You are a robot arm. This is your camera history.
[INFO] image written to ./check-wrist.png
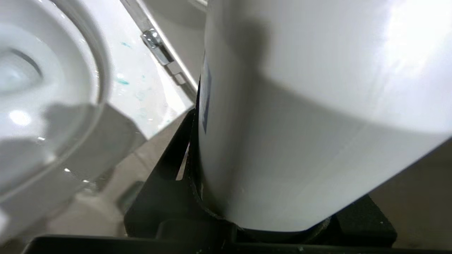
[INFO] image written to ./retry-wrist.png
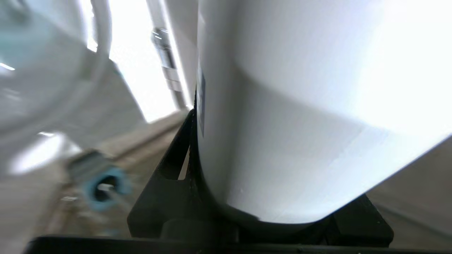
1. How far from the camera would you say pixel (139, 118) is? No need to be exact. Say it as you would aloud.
Thirty-eight centimetres
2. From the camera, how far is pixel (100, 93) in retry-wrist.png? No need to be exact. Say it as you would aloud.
Thirty-five centimetres
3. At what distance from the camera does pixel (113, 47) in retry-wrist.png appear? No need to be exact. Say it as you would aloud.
Thirty-two centimetres
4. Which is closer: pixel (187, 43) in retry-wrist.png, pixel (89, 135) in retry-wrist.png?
Pixel (187, 43) in retry-wrist.png
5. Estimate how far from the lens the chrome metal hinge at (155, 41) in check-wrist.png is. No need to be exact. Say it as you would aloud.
Thirty-five centimetres
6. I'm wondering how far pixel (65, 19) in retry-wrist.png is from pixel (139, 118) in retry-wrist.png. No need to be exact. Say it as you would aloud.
Eighteen centimetres
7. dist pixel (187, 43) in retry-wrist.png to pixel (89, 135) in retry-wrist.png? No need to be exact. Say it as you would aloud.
Twenty-two centimetres
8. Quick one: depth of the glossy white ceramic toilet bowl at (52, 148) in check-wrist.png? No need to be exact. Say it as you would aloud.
Thirty-seven centimetres
